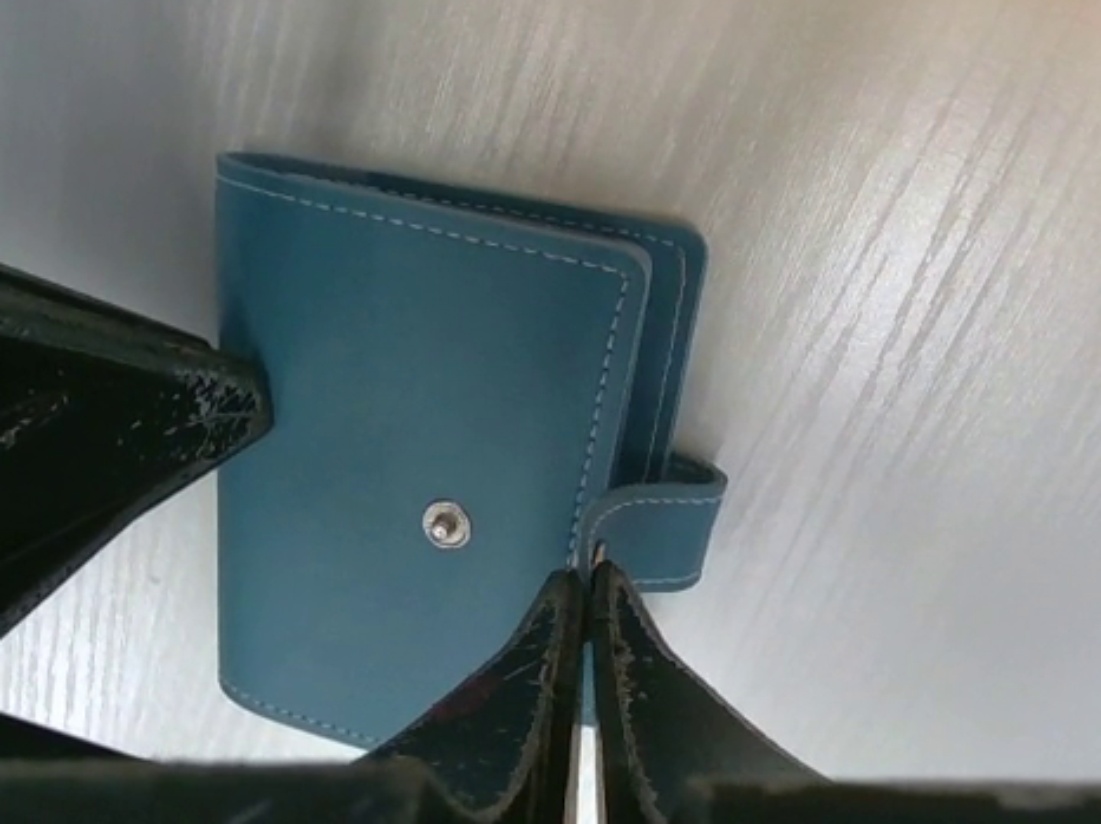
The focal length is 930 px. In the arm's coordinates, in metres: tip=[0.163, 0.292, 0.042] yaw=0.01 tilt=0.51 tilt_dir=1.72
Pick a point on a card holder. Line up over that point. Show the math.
Card holder: pixel (468, 350)
Where the gripper would land: (605, 507)
Gap right in the picture: about -0.021 m
Gap up in the picture: about 0.037 m
Picture right, in the arm's axes = (cos(yaw), sin(yaw)) = (cos(0.01), sin(0.01)) = (1.000, 0.010)
Picture up, in the arm's axes = (-sin(yaw), cos(yaw)) = (-0.010, 1.000)
Move = gap right * picture right + gap up * picture up = -0.021 * (1.000, 0.010) + 0.037 * (-0.010, 1.000) = (-0.021, 0.037) m
Goal = tip + move = (0.163, 0.292) + (-0.021, 0.037) = (0.142, 0.329) m
Distance to move = sqrt((-0.021)^2 + 0.037^2) = 0.043 m
Lined up to begin with (within 0.02 m)? 0.043 >= 0.02, so no
